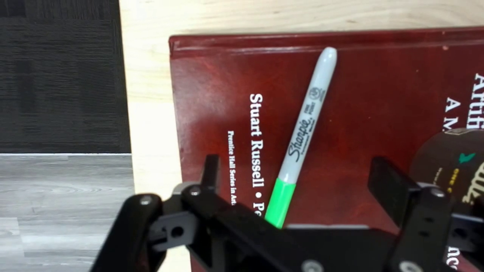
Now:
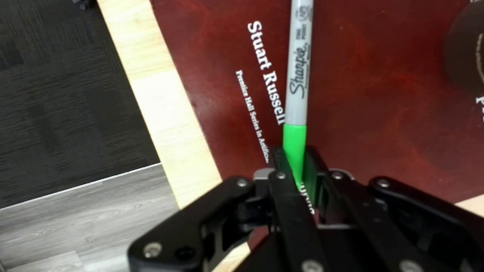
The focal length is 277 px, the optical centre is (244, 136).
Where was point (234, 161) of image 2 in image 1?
hidden
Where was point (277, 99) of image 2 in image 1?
[258, 164]
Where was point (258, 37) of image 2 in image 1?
[257, 108]
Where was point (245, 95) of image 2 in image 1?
[231, 153]
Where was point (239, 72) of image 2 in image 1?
[231, 132]
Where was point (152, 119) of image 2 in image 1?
[138, 142]
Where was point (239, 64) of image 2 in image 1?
[233, 125]
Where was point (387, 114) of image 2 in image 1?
[350, 203]
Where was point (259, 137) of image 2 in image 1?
[232, 194]
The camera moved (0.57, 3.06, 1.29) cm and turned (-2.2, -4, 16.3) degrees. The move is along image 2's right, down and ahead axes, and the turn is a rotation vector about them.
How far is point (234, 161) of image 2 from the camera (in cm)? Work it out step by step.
Match in image 1: hidden, so can't triangulate
Depth by eye ≈ 18.8 cm
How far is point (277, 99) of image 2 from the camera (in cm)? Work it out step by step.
Match in image 1: (258, 164)
Lens distortion: small
Without the rotation = (258, 164) rotated by (2.2, 4, -16.3) degrees = (283, 146)
Shift in y = 146 − 99 = 47 px
Pixels from centre = 146 − 136 = 10 px
Depth = (focal length × move down − pixels from centre × move ahead) / shift = (277 × 3.06 − 10 × 1.29) / 47 = (847.62 − 12.9) / 47 = 834.72 / 47 = 17.8 cm
